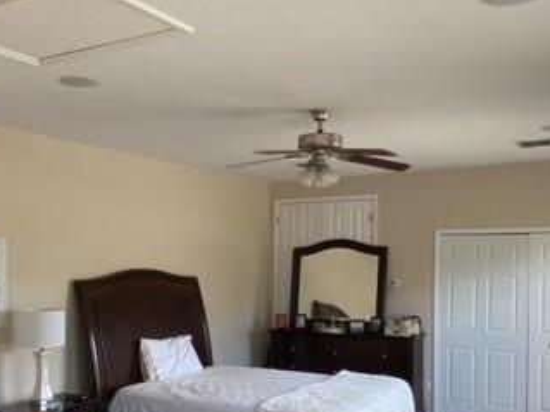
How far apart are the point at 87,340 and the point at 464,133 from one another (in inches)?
127

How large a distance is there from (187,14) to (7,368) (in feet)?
10.2

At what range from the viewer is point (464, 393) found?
6468mm

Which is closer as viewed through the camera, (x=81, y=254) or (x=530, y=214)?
(x=81, y=254)

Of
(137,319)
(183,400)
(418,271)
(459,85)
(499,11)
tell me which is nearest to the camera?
(499,11)

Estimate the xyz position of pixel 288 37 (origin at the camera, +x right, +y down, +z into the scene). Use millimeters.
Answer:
(53, -679, 2735)

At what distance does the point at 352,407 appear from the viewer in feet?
13.9

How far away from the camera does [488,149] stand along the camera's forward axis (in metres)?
5.46

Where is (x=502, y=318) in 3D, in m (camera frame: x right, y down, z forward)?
(2.21, 1.10, 6.32)

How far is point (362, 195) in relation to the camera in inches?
276

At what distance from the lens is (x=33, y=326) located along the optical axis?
415cm

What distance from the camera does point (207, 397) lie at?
453cm

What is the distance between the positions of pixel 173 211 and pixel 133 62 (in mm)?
3158

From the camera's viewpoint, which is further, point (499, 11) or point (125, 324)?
point (125, 324)

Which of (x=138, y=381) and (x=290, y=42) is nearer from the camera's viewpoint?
(x=290, y=42)

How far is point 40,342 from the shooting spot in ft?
13.6

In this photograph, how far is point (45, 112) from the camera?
4.10 metres

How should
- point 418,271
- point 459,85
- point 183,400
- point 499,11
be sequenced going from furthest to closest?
point 418,271 → point 183,400 → point 459,85 → point 499,11

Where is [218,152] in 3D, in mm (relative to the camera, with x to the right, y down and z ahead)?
(-485, -439, 5550)

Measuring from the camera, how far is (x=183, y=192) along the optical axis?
20.6 feet

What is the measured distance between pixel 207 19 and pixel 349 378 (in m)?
3.41

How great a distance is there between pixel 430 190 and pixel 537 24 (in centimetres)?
415

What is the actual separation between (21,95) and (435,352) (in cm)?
473
